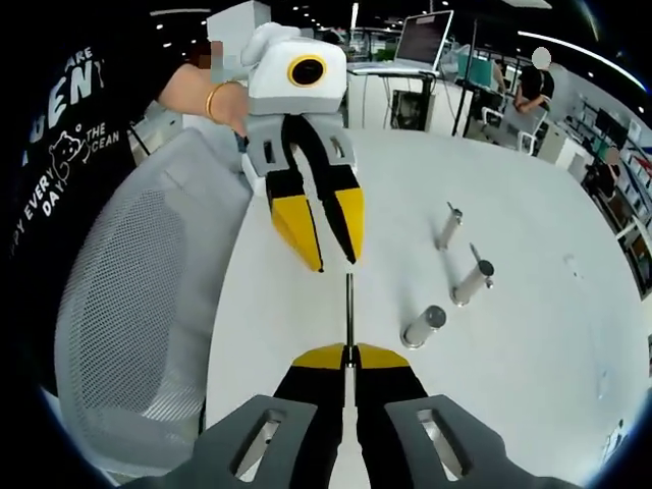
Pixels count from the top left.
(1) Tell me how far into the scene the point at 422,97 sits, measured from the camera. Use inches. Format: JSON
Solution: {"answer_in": 25.5}
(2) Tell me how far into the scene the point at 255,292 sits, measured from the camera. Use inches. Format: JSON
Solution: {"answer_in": 9.0}
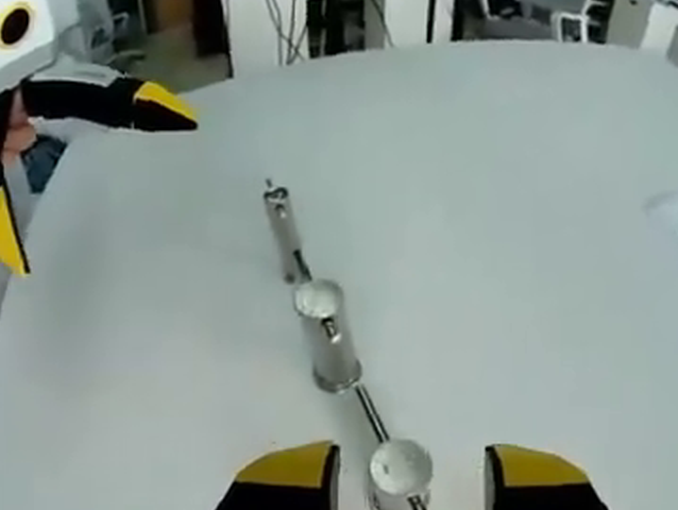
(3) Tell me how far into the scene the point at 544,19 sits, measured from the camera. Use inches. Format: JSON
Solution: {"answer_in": 65.8}
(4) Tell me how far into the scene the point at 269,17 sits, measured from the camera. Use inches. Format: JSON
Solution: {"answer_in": 64.7}
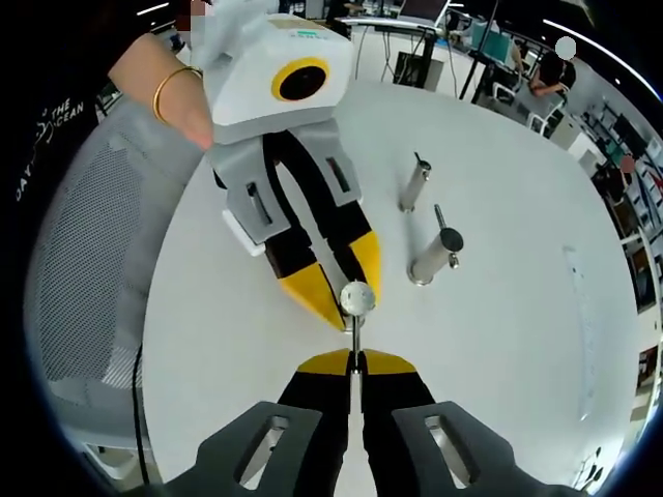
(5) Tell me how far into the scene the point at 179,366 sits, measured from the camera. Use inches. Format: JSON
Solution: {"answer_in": 5.4}
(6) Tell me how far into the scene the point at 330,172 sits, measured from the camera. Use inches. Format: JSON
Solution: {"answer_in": 5.0}
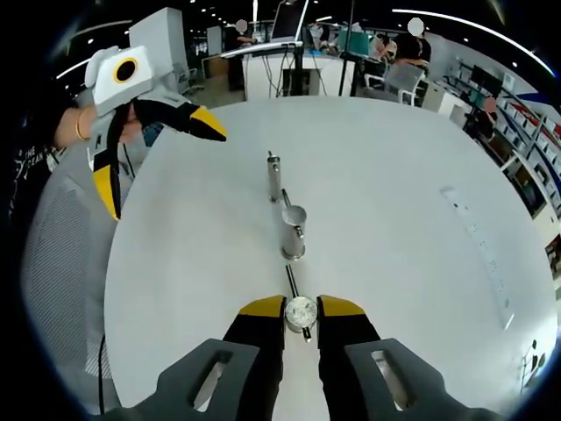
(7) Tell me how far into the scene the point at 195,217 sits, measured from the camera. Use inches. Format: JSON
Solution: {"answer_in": 8.5}
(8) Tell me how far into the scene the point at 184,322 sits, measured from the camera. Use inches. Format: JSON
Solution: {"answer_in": 5.5}
